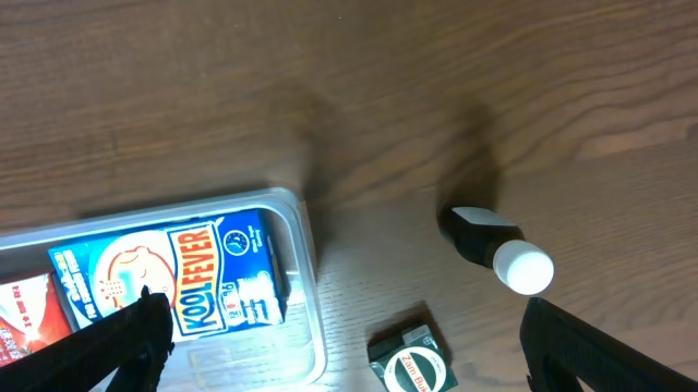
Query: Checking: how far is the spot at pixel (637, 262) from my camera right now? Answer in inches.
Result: Roughly 13.0in
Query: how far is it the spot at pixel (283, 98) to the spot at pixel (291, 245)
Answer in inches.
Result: Roughly 5.1in
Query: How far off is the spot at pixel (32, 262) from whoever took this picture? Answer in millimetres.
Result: Roughly 315mm
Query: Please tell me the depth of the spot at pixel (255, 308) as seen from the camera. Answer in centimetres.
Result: Roughly 29.7cm
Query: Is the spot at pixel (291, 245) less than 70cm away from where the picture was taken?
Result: Yep
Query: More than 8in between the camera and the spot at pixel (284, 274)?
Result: Yep
